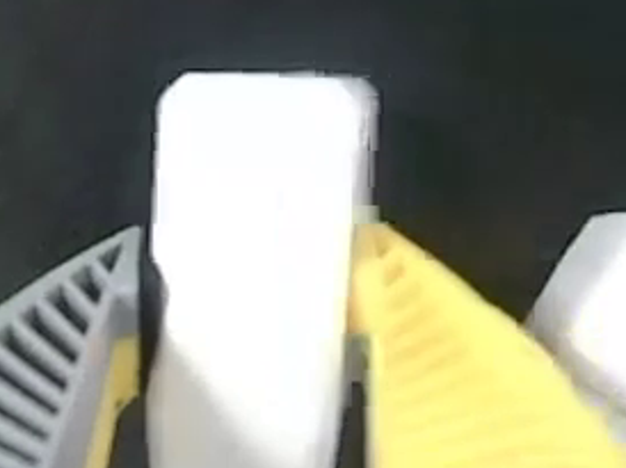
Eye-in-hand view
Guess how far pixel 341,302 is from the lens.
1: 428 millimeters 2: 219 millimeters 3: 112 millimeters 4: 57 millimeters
3

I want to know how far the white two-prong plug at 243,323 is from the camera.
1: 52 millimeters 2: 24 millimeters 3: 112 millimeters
3

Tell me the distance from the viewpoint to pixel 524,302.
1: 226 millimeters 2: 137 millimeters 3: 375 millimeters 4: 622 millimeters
2

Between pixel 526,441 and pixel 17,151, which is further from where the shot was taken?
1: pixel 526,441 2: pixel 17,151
2

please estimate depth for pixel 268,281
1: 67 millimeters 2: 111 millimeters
2

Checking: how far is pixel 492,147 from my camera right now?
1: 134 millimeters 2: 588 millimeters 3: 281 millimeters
1

